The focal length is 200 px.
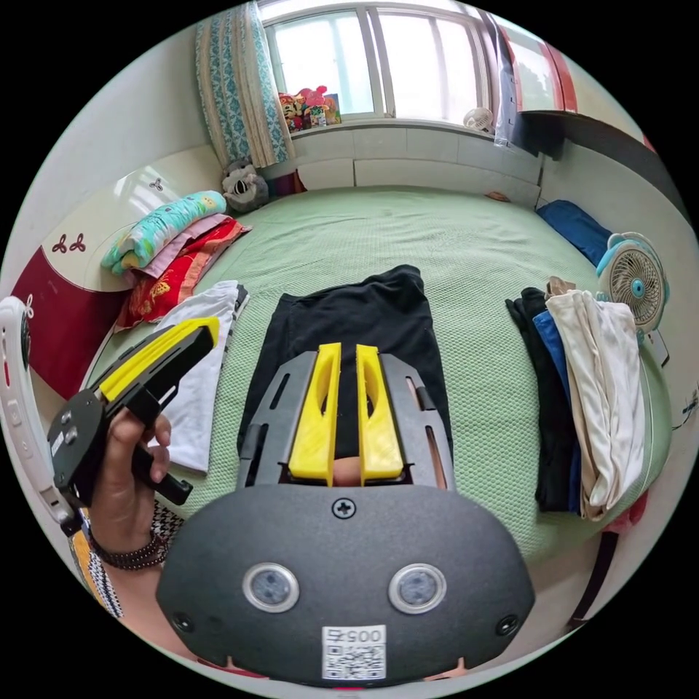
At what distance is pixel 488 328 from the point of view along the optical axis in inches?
13.90

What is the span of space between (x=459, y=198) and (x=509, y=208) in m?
0.349

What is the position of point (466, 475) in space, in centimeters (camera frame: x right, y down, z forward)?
(16.0, 16.8, 22.7)

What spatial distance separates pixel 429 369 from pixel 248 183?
152.1cm

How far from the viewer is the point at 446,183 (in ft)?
3.421

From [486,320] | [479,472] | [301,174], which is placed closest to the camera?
[479,472]

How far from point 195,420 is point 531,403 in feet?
1.943

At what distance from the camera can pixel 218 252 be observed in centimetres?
69.8

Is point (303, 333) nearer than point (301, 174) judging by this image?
Yes

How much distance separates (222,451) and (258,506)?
33.7 cm

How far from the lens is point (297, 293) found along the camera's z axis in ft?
1.545

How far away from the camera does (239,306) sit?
17.47 inches

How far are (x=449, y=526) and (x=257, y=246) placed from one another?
36.48 inches

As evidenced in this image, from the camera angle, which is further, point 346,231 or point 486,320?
point 346,231

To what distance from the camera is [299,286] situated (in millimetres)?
488

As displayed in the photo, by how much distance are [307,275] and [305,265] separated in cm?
5.8

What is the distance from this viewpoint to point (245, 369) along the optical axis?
365 mm

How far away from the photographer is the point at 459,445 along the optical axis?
0.253 m

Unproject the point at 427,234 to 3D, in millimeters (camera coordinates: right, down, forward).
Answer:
(275, -432, 626)

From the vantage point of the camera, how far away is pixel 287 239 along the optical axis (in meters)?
0.698

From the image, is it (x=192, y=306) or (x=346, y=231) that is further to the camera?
(x=346, y=231)

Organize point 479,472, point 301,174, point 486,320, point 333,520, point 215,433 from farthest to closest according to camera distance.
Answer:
point 301,174, point 486,320, point 215,433, point 479,472, point 333,520

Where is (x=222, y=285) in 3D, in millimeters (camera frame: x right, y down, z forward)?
(-312, -169, 420)
